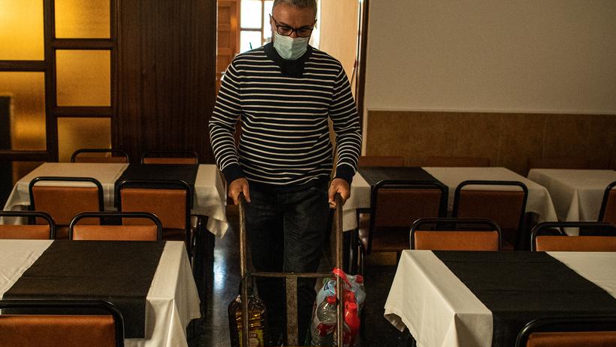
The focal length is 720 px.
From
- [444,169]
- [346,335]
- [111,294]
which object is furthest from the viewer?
[444,169]

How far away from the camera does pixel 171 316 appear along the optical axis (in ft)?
7.10

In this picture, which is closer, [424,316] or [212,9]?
[424,316]

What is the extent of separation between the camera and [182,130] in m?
5.89

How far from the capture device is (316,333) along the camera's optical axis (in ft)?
9.03

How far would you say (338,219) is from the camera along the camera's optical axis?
2.38 m

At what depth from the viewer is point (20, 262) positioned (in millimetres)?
2482

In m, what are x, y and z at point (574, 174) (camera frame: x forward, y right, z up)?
(4.88, 1.77, -0.01)

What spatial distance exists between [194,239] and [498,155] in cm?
296

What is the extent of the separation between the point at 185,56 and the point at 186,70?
117 mm

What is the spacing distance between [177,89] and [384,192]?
2536 mm

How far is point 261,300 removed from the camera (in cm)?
271

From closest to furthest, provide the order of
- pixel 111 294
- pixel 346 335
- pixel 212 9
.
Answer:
pixel 111 294 < pixel 346 335 < pixel 212 9

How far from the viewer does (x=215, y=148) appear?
279 cm

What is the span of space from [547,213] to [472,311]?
7.51ft

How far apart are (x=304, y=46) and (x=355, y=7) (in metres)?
3.50

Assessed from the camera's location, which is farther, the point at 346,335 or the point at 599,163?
the point at 599,163

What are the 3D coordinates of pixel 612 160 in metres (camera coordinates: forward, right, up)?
(5.43, 2.24, 0.10)

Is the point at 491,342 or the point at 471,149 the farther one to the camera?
the point at 471,149

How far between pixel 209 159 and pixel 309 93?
3309 mm

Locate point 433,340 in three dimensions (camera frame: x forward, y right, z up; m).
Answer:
(2.38, 0.41, -0.55)

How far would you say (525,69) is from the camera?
598 centimetres

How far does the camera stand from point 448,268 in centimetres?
261
